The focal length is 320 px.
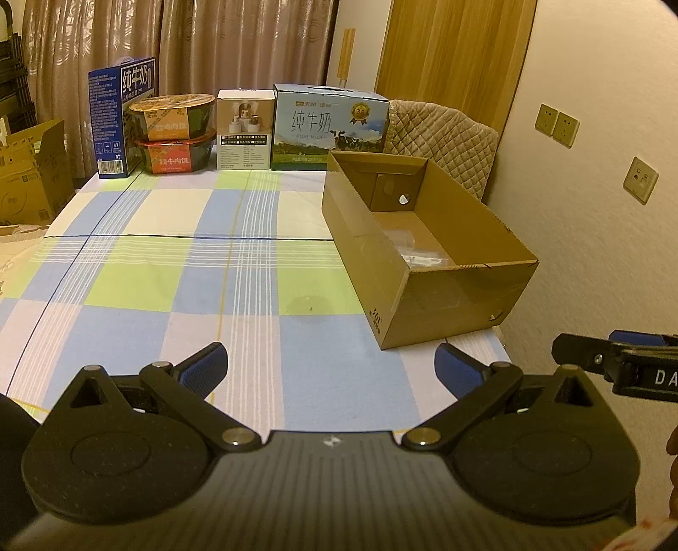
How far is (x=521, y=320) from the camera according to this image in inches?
35.07

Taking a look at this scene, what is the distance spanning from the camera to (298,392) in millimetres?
314

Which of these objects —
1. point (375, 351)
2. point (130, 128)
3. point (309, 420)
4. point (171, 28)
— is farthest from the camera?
point (171, 28)

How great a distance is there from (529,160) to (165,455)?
108.1cm

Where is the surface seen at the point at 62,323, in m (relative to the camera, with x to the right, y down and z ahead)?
(-0.363, 0.073, 0.307)

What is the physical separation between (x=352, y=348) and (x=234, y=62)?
150.8 cm

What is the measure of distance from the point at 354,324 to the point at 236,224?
27.9 centimetres

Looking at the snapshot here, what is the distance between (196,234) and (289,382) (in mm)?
312

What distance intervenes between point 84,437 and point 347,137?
0.756 meters

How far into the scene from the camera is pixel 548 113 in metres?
0.702

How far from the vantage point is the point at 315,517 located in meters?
0.039

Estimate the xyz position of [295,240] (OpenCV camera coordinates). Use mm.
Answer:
(-61, -46, 525)

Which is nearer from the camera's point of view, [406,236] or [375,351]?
[375,351]

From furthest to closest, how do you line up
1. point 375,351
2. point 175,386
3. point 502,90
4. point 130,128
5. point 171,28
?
point 171,28 → point 502,90 → point 130,128 → point 375,351 → point 175,386

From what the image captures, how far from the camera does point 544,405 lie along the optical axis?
6.1 cm

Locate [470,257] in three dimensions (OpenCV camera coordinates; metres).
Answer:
(0.232, -0.019, 0.493)

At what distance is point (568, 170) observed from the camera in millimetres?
673

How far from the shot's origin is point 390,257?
0.326 meters

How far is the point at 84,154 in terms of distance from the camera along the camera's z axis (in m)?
1.332

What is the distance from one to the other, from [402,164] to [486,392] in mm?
556

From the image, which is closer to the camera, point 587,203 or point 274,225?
point 274,225

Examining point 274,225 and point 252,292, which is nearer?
point 252,292

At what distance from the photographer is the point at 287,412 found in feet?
0.967
